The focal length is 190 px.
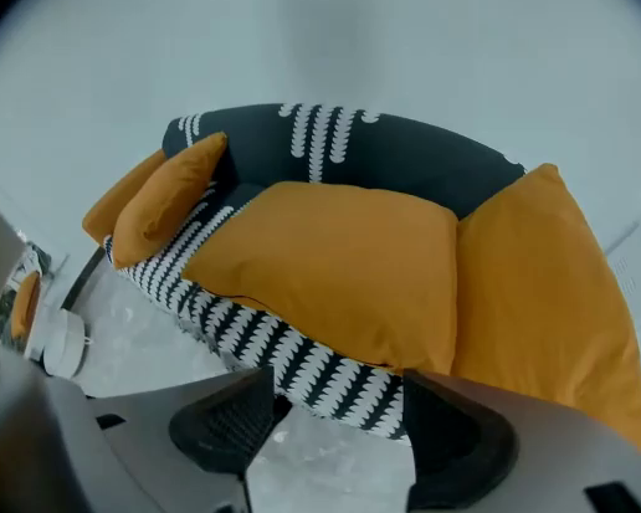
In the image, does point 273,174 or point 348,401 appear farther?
point 273,174

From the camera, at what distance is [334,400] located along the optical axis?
1.013 ft

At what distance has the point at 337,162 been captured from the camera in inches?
21.77

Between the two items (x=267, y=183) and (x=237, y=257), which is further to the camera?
(x=267, y=183)

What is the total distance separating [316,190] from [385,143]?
0.827 feet

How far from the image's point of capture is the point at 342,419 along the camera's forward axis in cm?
29.5

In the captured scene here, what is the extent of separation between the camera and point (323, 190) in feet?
1.386

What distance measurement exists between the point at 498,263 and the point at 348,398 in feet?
1.250

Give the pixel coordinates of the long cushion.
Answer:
(342,271)

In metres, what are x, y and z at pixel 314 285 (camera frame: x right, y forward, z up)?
(-0.008, 0.269, -0.041)

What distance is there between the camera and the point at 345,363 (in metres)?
0.344

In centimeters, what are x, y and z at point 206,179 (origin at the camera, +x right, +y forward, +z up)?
(-40.4, 60.4, 28.0)

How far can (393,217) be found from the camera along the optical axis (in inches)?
13.22

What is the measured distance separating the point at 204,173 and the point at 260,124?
252 millimetres

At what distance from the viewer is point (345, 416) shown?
295 mm

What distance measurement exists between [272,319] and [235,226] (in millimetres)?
215

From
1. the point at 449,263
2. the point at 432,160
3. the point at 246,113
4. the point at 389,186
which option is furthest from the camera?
the point at 246,113

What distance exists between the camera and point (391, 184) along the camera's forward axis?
517 millimetres
